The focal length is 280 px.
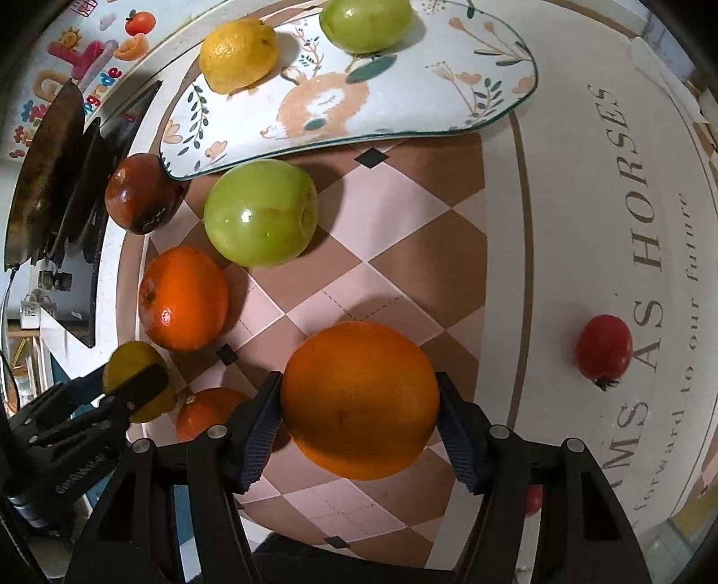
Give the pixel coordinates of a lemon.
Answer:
(238, 52)

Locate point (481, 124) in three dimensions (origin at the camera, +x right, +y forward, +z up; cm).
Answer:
(5.3, 9.3, 7.8)

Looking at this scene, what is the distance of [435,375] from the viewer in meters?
0.105

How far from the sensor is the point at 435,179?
126 millimetres

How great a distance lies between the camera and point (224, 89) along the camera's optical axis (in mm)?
144

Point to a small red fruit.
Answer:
[603, 351]

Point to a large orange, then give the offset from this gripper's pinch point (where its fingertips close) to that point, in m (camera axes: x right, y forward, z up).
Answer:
(359, 399), offset (-0.001, -0.047, 0.007)

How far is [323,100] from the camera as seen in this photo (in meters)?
0.138

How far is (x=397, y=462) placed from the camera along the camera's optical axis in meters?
0.085

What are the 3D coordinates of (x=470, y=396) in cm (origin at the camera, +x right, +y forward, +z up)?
(5.3, 11.8, -4.3)

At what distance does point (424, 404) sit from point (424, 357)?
0.71 inches

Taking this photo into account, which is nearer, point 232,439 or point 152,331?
point 232,439

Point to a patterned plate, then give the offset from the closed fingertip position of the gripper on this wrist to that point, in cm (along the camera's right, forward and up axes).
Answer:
(404, 103), offset (2.5, -0.6, 14.8)

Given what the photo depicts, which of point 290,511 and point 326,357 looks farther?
point 290,511

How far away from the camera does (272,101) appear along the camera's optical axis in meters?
0.150

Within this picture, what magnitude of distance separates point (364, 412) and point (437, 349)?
2.21 inches

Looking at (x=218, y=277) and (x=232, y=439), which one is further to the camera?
(x=218, y=277)

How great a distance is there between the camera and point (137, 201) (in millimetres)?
143

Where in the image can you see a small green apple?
[366,22]

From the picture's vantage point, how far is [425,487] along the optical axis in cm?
12.1

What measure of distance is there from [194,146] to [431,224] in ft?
0.618

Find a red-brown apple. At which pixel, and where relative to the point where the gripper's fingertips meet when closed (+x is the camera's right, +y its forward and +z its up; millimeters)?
[142, 192], offset (-156, 13, 117)

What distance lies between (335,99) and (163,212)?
0.149 metres
